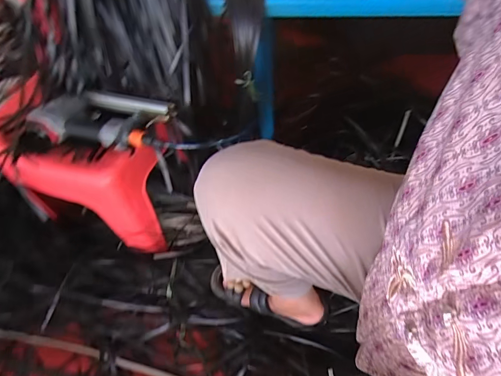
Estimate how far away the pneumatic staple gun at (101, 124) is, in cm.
65.6
